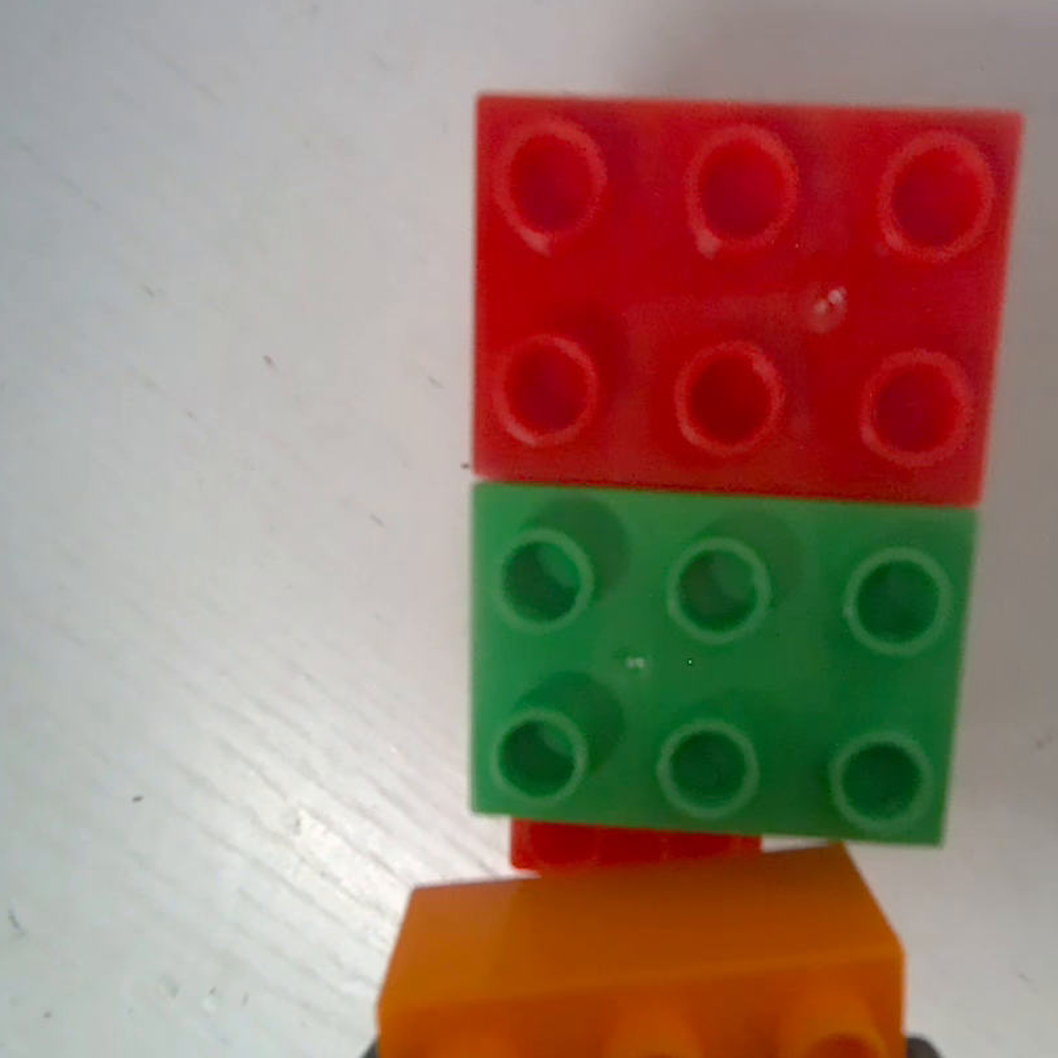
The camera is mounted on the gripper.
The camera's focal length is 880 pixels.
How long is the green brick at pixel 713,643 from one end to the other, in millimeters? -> roughly 45 mm
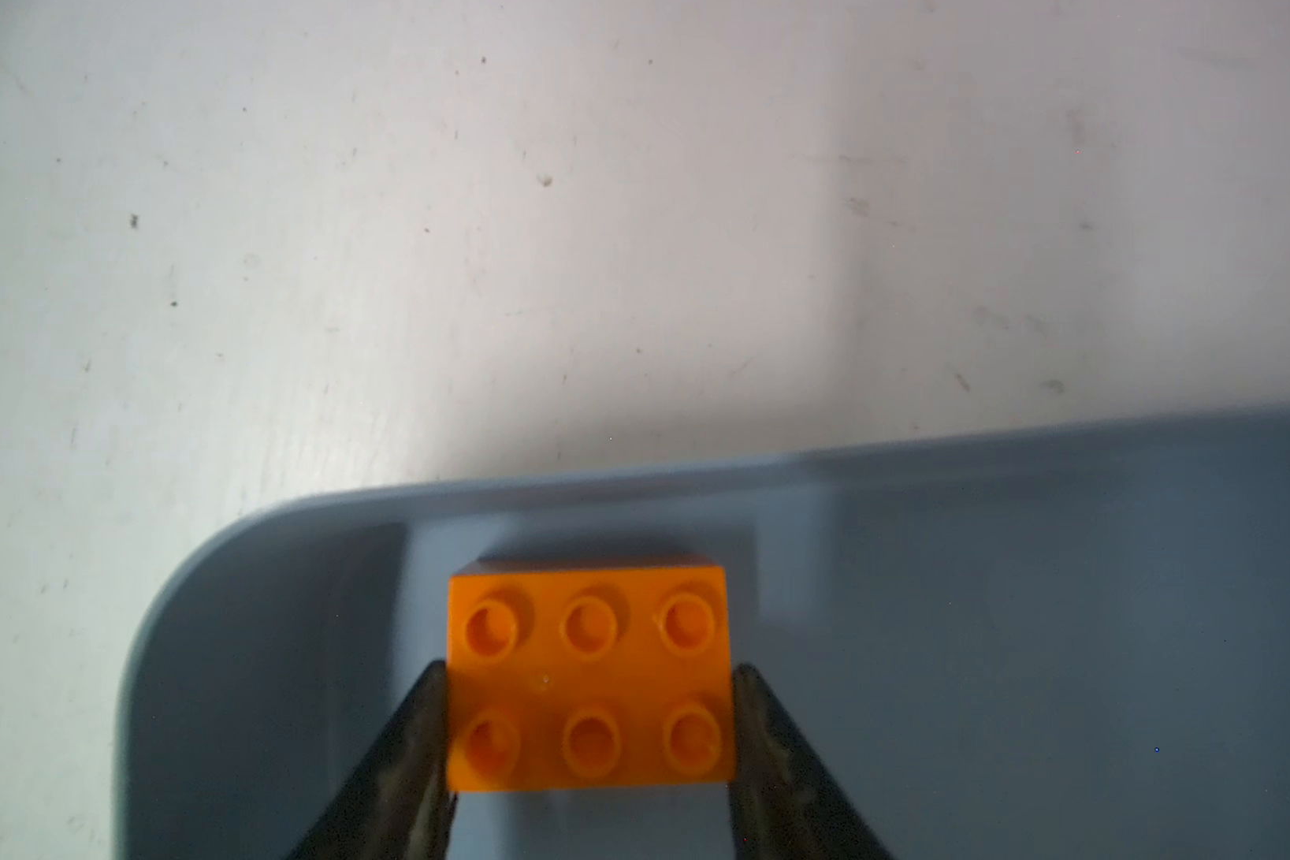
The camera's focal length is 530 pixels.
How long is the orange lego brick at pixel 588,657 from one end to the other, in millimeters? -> roughly 46 mm
